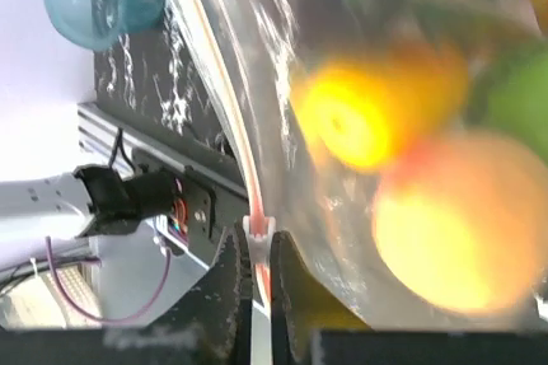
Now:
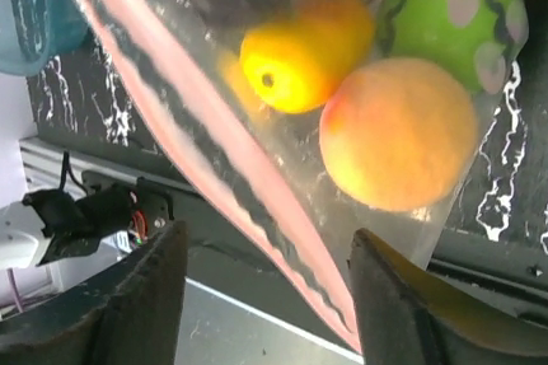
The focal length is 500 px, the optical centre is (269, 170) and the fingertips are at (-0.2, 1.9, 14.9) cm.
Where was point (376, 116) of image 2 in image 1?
[447, 196]
